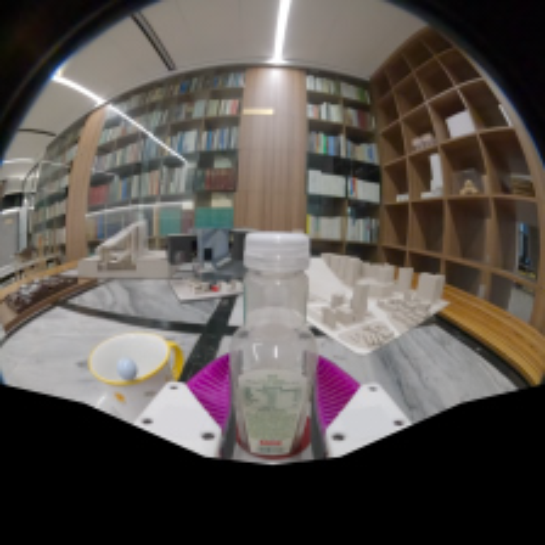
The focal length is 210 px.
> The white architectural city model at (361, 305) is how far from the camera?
493 mm
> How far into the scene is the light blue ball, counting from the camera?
130 mm
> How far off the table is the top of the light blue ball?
113 mm
